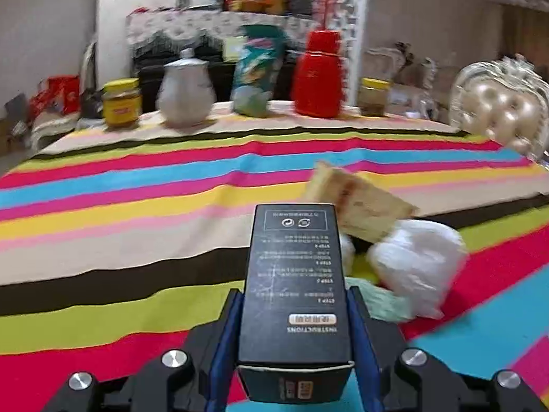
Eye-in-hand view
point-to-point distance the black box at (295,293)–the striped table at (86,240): 278 mm
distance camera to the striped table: 286 mm
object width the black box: 36 mm
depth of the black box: 113 mm
